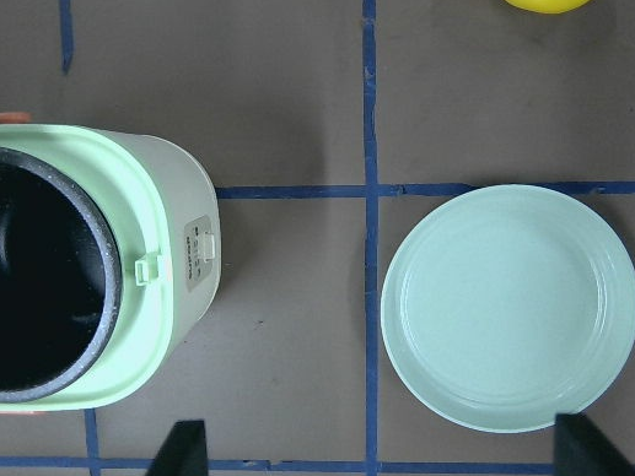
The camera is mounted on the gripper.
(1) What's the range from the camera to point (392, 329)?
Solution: Approximately 18.2in.
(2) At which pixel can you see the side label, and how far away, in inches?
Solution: (199, 255), 15.0in
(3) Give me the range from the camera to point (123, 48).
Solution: Approximately 18.1in.
